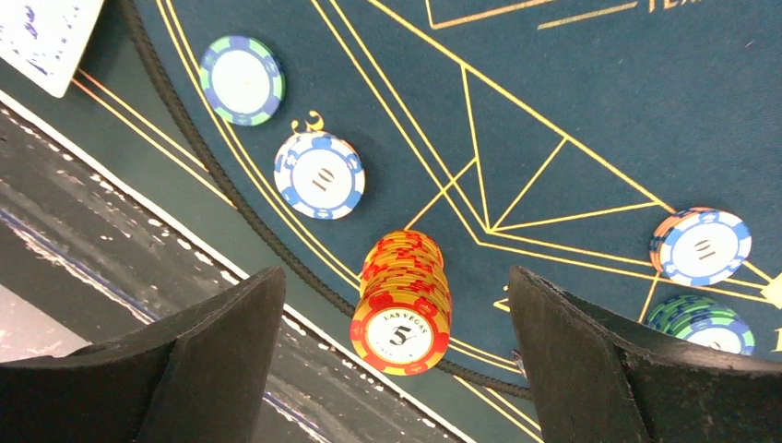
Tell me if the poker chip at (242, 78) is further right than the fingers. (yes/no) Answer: no
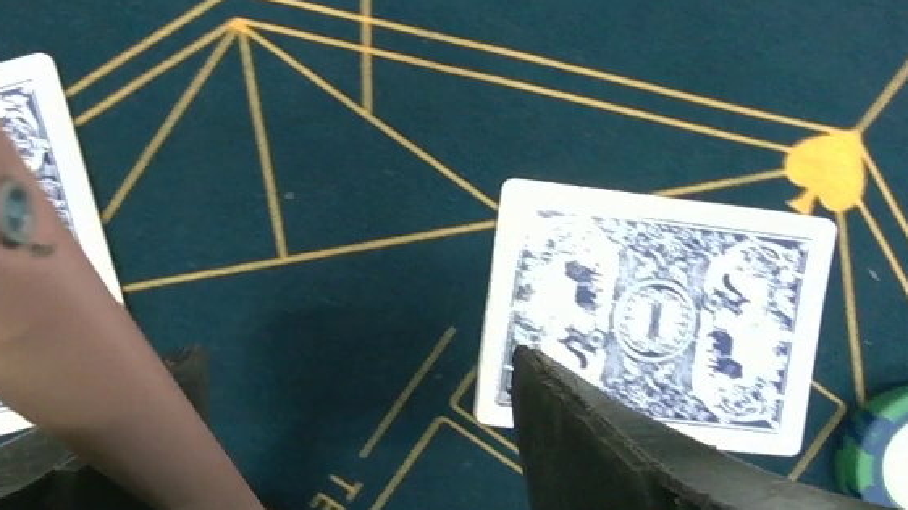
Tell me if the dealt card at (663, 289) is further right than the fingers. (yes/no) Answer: yes
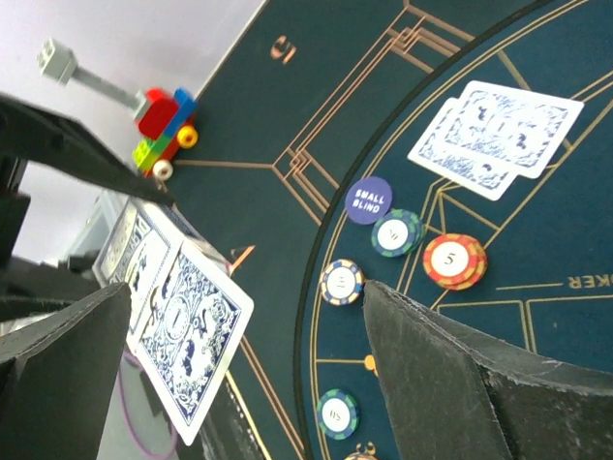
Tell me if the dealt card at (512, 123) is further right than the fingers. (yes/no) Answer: yes
